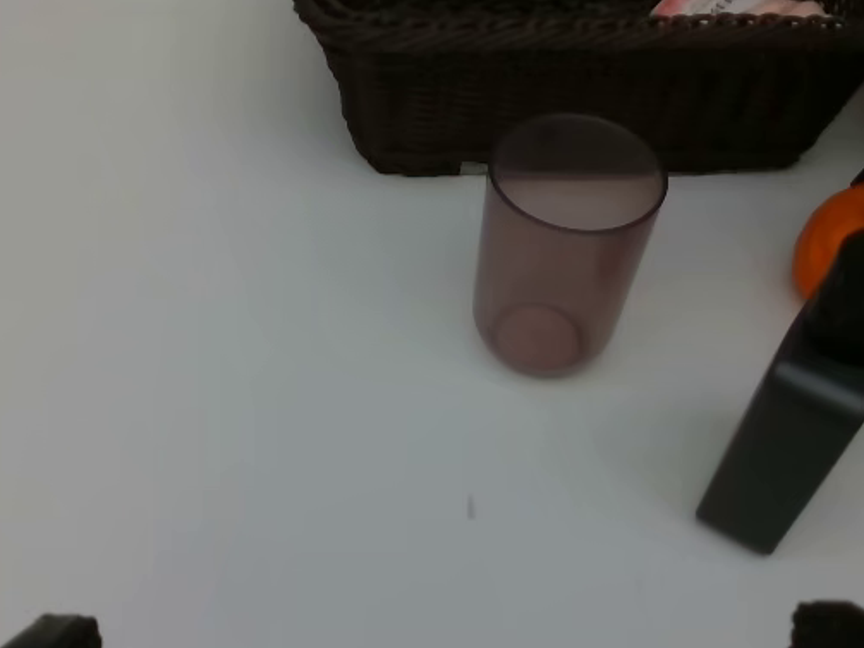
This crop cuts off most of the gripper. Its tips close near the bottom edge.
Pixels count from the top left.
1. How far to go forward till I'm level with the pump bottle?
a) 4.7in
b) 8.1in
c) 2.8in
b
2. How much more forward travel do the fingers need to be level with the cup?
a) 17.8in
b) 10.7in
b
3. Is the pointing axis of your fingers within 0.96in of the cup?
a) Yes
b) No
b
